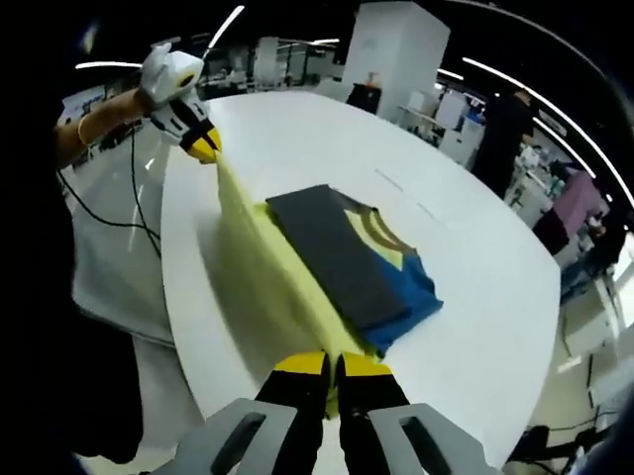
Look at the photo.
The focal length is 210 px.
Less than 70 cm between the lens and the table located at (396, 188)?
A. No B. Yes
B. Yes
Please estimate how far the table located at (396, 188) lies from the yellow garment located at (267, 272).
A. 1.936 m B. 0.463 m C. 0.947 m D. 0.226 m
B. 0.463 m
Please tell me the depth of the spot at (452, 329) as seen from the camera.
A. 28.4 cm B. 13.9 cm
A. 28.4 cm
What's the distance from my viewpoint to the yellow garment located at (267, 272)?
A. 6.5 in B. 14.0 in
A. 6.5 in
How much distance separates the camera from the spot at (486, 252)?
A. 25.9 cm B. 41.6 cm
B. 41.6 cm
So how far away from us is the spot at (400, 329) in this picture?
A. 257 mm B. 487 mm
A. 257 mm
